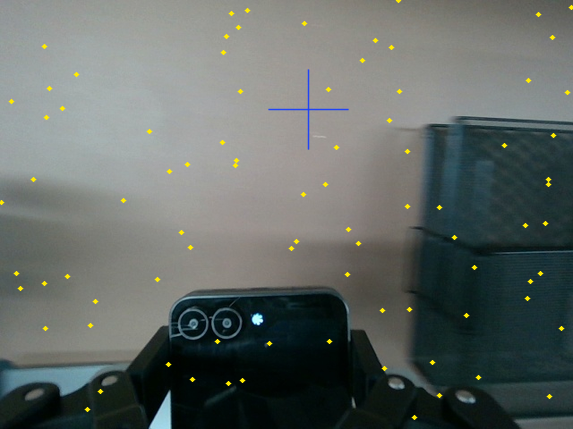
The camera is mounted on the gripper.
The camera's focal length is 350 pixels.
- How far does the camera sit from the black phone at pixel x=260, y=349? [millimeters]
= 138
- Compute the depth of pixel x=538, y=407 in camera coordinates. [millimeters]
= 384
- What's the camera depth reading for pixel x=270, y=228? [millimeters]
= 443
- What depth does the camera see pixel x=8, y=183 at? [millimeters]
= 402
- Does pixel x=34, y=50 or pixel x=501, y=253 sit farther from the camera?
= pixel x=34, y=50
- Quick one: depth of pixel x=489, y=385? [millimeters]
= 420
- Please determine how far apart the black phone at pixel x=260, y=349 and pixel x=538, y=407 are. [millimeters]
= 414
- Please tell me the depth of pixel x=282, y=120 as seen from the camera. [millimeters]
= 429
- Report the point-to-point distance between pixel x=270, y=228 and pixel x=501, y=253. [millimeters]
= 254
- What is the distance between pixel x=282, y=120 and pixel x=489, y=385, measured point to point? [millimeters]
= 414
